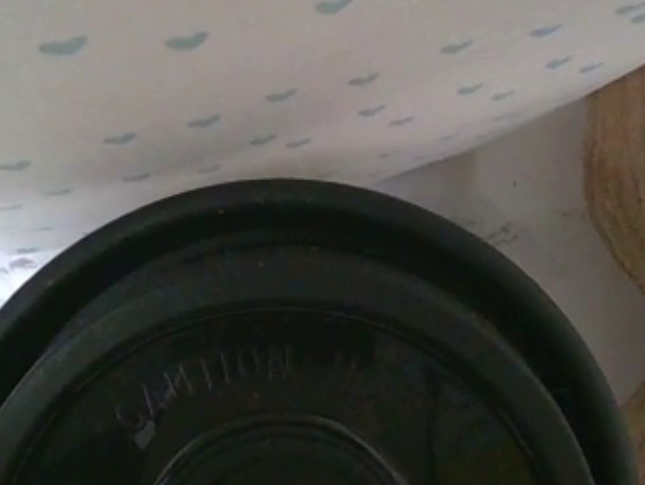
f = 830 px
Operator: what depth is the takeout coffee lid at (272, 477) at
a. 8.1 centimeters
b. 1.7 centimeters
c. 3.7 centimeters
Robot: a
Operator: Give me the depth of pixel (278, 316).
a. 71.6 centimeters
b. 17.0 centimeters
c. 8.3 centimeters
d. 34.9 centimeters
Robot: c
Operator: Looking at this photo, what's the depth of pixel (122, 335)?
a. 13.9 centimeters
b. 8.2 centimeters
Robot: b
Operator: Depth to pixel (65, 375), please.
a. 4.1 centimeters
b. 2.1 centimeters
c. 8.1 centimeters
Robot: c
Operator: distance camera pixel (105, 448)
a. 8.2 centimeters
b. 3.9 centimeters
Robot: a
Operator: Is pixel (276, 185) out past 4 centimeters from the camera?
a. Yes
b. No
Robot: a
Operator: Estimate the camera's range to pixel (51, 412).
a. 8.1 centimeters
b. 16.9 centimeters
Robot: a
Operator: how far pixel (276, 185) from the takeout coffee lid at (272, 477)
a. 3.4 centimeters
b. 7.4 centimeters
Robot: a
